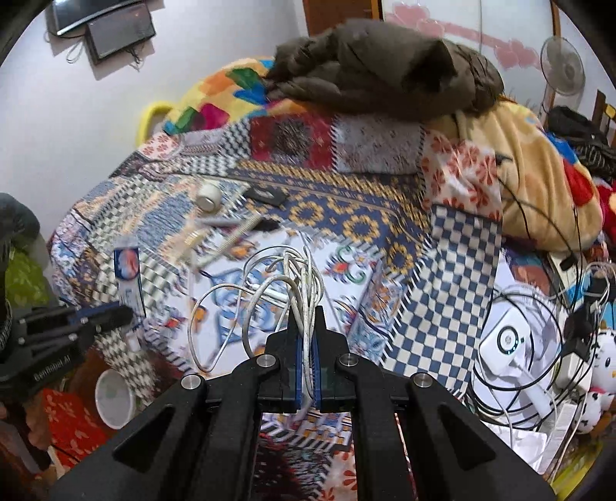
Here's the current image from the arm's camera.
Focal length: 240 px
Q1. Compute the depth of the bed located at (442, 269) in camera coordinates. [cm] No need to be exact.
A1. 28

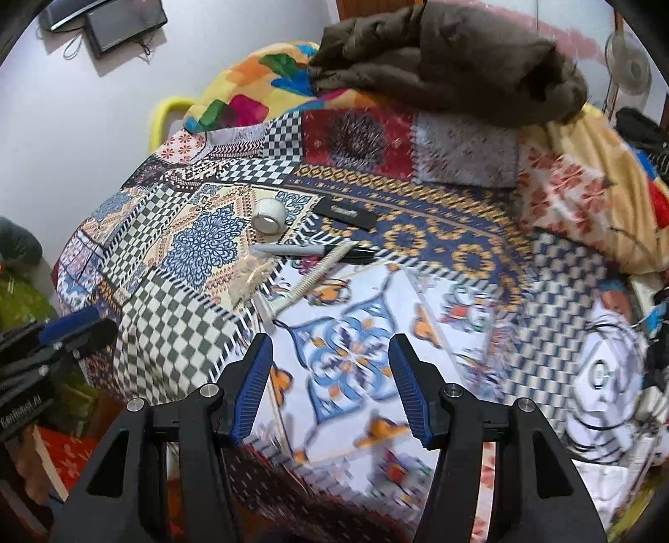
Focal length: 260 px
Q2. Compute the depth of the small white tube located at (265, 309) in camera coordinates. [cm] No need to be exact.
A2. 24

